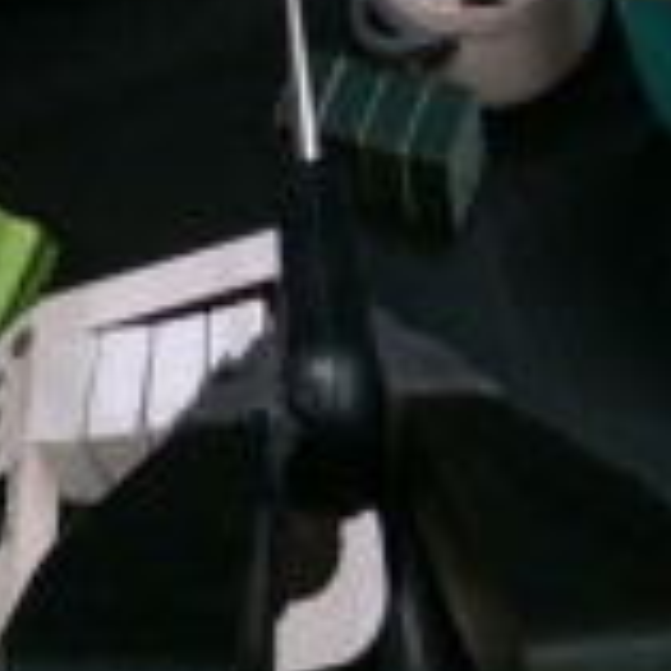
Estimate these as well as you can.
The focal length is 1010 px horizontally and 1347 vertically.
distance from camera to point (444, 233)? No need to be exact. about 46 centimetres
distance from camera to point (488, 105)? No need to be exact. about 47 centimetres
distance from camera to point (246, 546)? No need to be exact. about 9 centimetres
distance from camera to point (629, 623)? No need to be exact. about 8 centimetres
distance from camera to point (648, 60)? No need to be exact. about 41 centimetres
